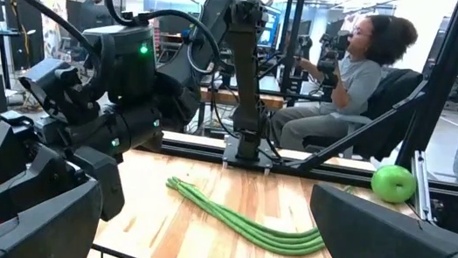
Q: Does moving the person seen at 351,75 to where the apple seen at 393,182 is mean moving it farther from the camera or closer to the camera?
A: closer
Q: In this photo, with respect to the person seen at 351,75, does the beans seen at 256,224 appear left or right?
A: left
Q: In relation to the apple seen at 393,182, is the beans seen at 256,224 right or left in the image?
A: left
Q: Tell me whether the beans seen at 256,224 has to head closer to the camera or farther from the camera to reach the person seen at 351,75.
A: farther
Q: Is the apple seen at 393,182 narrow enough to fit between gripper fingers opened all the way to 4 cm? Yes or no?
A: no
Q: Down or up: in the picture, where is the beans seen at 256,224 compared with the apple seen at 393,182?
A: down
